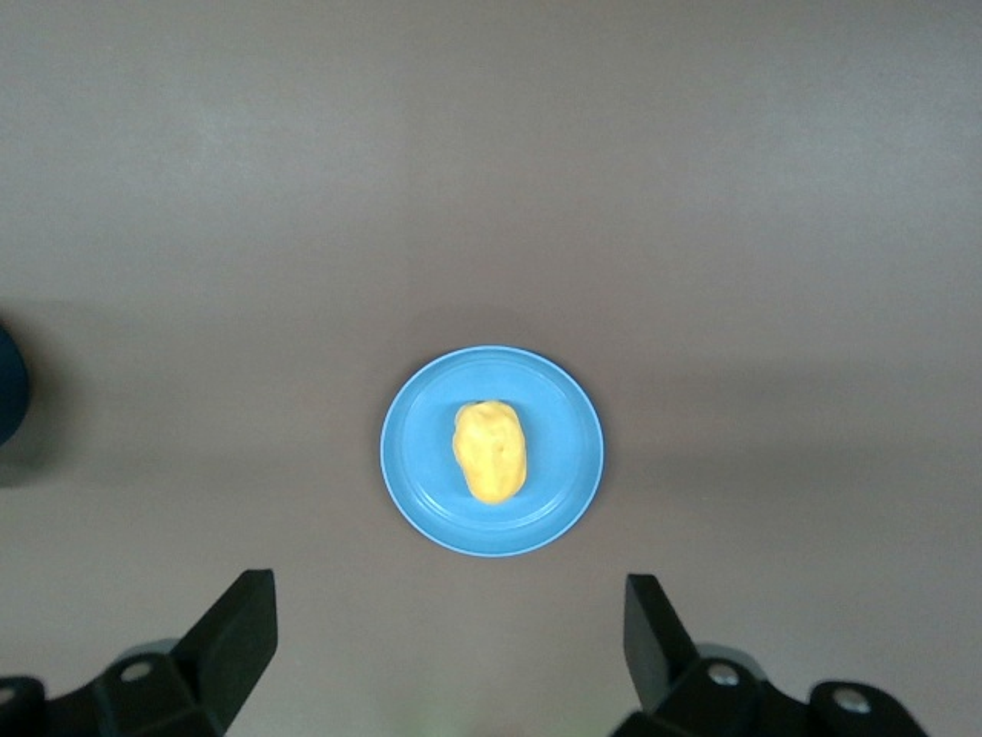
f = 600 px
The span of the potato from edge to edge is 6 centimetres.
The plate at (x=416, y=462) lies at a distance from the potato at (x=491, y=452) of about 9 centimetres.
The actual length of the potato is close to 9 centimetres.
